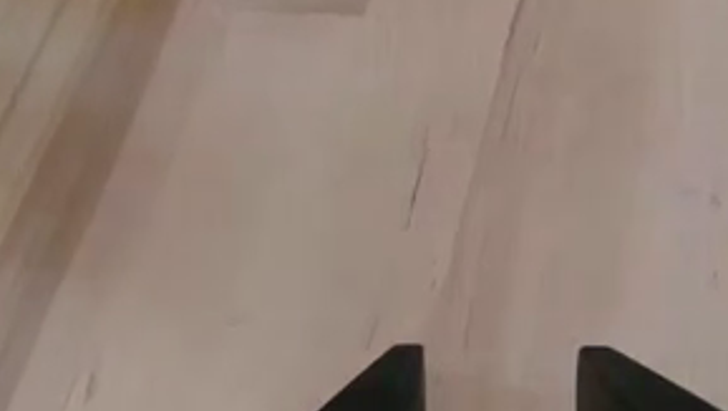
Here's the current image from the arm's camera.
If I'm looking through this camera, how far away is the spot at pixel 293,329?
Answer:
208mm
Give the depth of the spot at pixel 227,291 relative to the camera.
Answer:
220mm
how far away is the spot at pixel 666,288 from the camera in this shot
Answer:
183mm
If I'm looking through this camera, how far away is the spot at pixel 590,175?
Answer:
203mm
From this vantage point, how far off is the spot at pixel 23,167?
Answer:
265mm
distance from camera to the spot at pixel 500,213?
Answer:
206mm
